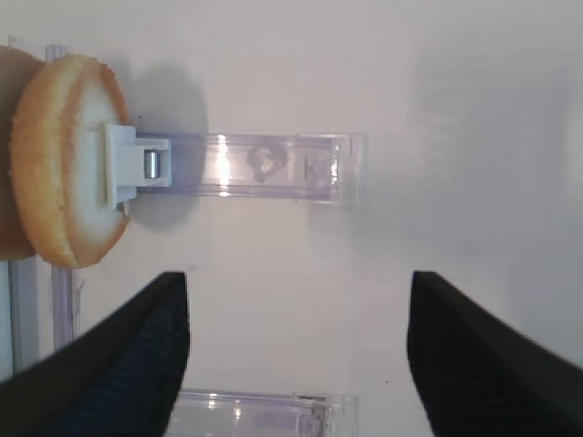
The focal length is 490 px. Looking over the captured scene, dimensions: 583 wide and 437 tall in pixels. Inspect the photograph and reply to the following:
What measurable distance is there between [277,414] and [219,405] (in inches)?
1.35

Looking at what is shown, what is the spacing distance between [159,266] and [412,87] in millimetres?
169

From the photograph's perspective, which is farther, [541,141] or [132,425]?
[541,141]

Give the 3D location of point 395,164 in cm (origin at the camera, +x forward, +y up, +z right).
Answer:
(25.4, 2.8, 5.4)

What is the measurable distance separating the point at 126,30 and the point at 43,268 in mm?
145

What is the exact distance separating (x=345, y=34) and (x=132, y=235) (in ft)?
0.523

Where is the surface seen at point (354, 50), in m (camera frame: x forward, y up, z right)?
(0.247, 0.085, 0.032)

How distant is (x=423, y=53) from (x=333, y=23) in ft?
0.157

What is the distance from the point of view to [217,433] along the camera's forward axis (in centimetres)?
29.3

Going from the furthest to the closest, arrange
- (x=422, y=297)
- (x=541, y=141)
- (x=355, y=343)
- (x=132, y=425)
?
(x=355, y=343) > (x=541, y=141) > (x=422, y=297) > (x=132, y=425)

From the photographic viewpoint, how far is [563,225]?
0.813 ft

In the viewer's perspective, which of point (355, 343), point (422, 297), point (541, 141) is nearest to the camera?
point (422, 297)

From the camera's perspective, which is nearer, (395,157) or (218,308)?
(395,157)

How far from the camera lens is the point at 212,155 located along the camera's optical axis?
0.266 metres

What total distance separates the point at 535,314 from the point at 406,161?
10.5cm

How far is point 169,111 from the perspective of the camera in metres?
0.265

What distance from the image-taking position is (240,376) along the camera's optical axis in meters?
0.285

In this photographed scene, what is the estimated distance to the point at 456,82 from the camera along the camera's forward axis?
0.243 metres

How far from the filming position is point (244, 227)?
0.887ft

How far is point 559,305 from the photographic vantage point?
25.5 cm

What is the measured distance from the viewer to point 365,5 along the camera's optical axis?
24.3 centimetres

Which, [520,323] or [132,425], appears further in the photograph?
[520,323]

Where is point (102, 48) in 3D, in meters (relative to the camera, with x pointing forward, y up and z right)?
(0.269, 0.093, -0.103)
